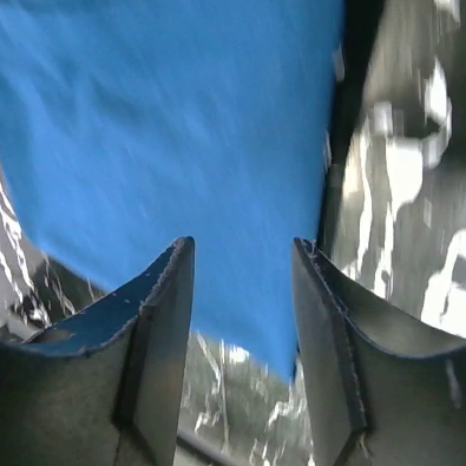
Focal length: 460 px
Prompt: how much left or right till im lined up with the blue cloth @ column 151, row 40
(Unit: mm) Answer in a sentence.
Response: The lateral shift required before the jaws line up with the blue cloth @ column 151, row 40 is 35 millimeters left.

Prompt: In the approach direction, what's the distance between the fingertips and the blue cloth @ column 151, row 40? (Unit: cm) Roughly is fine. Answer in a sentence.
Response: Along where the gripper points, the separation between its tips and the blue cloth @ column 151, row 40 is 8 centimeters.

